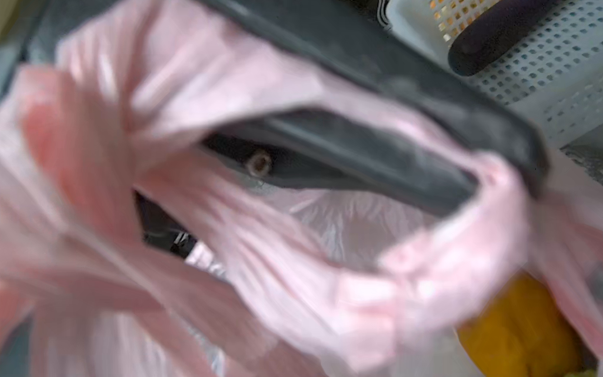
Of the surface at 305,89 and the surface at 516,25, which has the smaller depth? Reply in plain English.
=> Measured from the camera, the closer of the surface at 305,89 and the surface at 516,25 is the surface at 305,89.
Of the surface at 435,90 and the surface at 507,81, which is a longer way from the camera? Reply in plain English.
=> Of the surface at 435,90 and the surface at 507,81, the one with the larger depth is the surface at 507,81.
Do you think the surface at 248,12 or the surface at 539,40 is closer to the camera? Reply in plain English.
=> Depth-wise, of the surface at 248,12 and the surface at 539,40, the nearer is the surface at 248,12.
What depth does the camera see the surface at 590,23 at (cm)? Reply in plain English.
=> The distance from the camera to the surface at 590,23 is 38.4 cm.
